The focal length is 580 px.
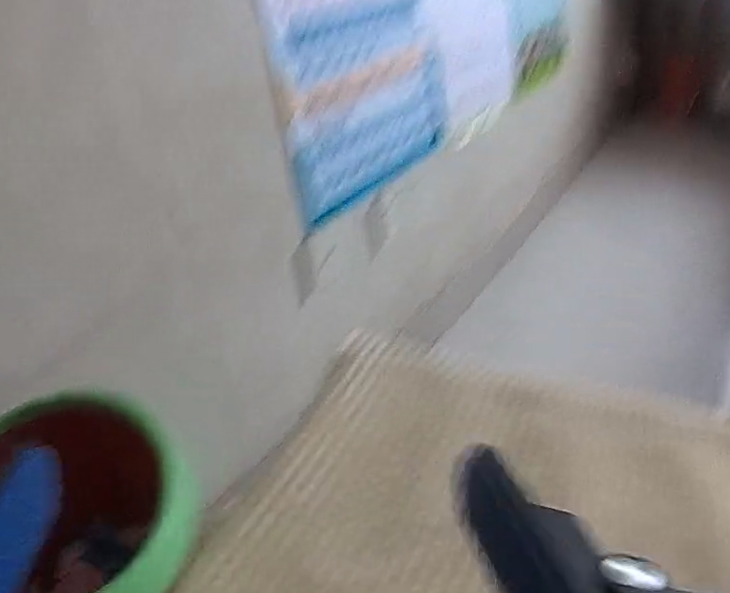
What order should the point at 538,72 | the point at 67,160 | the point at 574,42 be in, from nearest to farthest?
the point at 67,160 → the point at 538,72 → the point at 574,42

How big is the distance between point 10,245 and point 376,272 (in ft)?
2.07

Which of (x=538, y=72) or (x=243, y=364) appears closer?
(x=243, y=364)

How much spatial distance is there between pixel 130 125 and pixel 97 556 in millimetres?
443

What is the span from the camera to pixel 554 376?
1096mm

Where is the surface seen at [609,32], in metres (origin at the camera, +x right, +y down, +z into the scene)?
(0.985, -0.993, 1.940)

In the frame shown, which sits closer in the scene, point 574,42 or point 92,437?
point 92,437

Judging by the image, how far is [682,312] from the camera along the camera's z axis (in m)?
1.20

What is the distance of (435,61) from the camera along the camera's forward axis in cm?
99.3

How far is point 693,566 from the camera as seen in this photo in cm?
29.0

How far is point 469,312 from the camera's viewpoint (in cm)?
128.5

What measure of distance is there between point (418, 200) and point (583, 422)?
708mm

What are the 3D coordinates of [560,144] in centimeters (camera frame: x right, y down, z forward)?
(59.8, -44.7, 163.3)

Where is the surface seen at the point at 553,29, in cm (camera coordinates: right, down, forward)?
(55.3, -72.7, 144.0)

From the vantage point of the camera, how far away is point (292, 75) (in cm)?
72.4

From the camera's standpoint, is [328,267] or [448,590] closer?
[448,590]

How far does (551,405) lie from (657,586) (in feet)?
1.20

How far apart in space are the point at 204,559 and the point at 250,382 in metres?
0.49

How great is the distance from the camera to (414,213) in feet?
3.44

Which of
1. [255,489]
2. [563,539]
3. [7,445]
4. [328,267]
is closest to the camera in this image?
[563,539]

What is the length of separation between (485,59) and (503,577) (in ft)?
3.99

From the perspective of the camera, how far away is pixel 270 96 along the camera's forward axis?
0.70 m

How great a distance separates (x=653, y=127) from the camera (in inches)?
84.21
